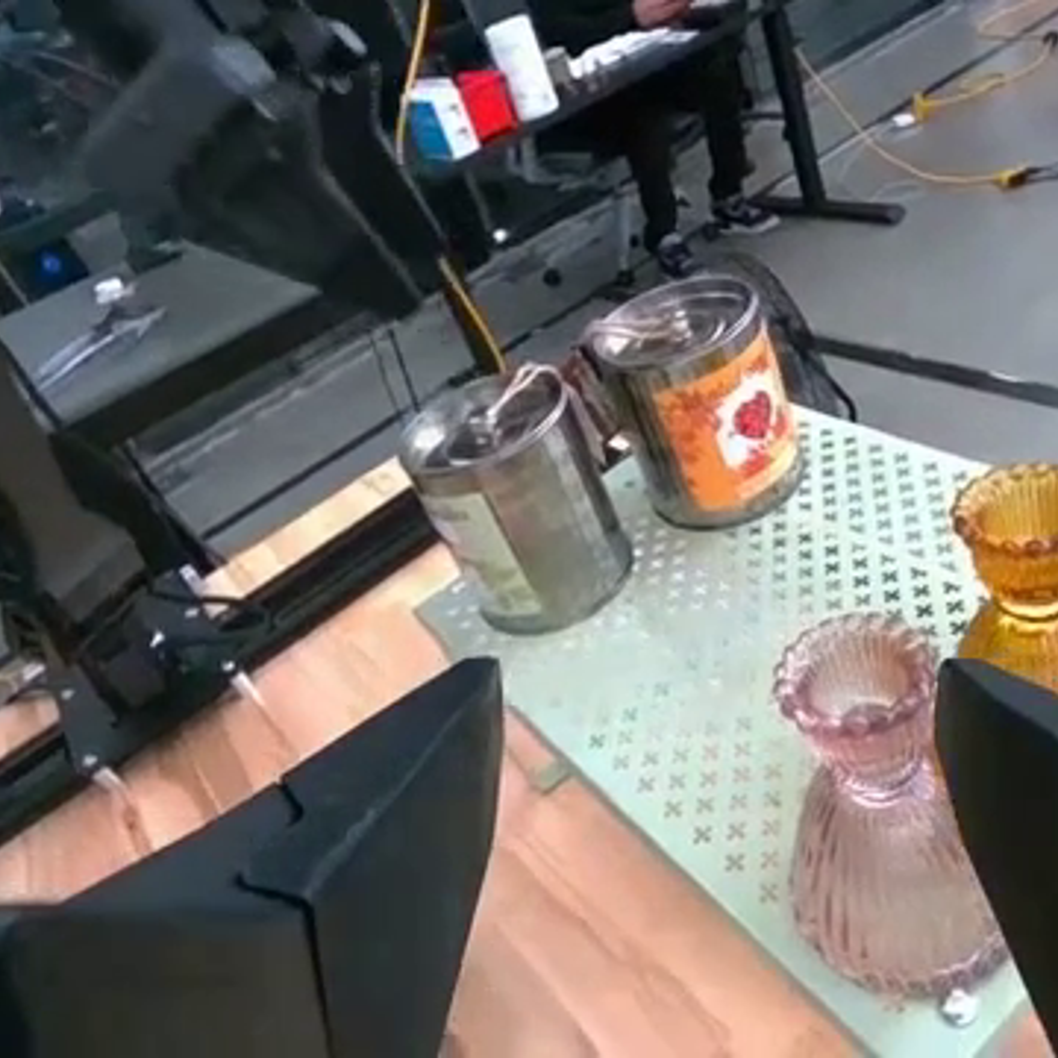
### For this image, determine the depth of the orange label. I need it in inches.
Roughly 15.9 inches from the viewpoint.

### How wide is the orange label where the fingers would close on it (inches)?
Maybe 2.2 inches.

